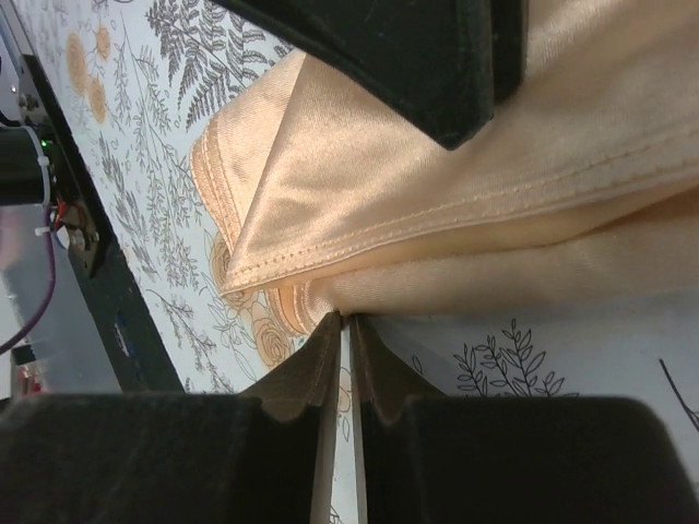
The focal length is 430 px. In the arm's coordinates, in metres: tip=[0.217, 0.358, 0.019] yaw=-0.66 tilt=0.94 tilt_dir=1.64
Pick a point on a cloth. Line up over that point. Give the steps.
Cloth: pixel (343, 212)
Spot straight below the gripper: (357, 317)
Offset right in the picture: about 0.006 m (measured parallel to the ground, though from here the point appears left of the landing spot)
Offset up in the picture: about 0.039 m
Picture right, in the arm's axes = (cos(yaw), sin(yaw)) = (cos(-0.66), sin(-0.66)) = (0.790, -0.613)
Picture up, in the arm's axes = (-sin(yaw), cos(yaw)) = (0.613, 0.790)
Move = offset right * picture right + offset up * picture up = 0.006 * (0.790, -0.613) + 0.039 * (0.613, 0.790) = (0.029, 0.027) m
New position = tip + move = (0.217, 0.358) + (0.029, 0.027) = (0.246, 0.385) m
Length of the move = sqrt(0.029^2 + 0.027^2) = 0.040 m
Lined up to begin with (within 0.02 m)? 0.040 >= 0.02, so no
